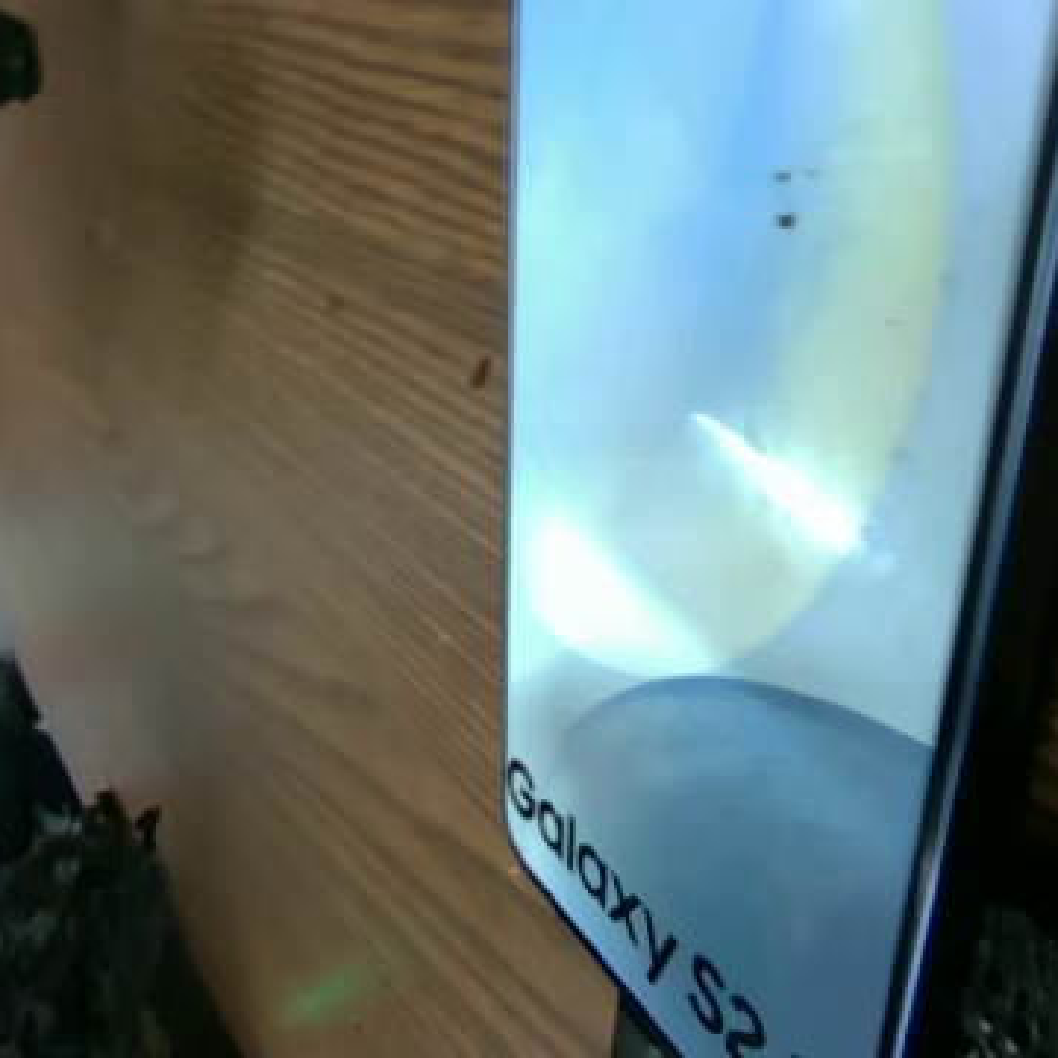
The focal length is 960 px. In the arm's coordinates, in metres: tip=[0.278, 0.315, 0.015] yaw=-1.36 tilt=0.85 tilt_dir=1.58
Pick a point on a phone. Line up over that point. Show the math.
Phone: pixel (821, 174)
Where the gripper would land: (685, 798)
Error right in the image ≈ 0.011 m
Error up in the image ≈ 0.066 m
Image right, in the arm's axes = (cos(yaw), sin(yaw)) = (cos(-1.36), sin(-1.36)) = (0.209, -0.978)
Image up, in the arm's axes = (-sin(yaw), cos(yaw)) = (0.978, 0.209)
Move = error right × image right + error up × image up = 0.011 × (0.209, -0.978) + 0.066 × (0.978, 0.209) = (0.067, 0.003) m
Goal = tip + move = (0.278, 0.315) + (0.067, 0.003) = (0.345, 0.318) m
Length of the move = √(0.067² + 0.003²) = 0.067 m
Lined up to begin with (within 0.02 m)? 0.067 ≥ 0.02, so no
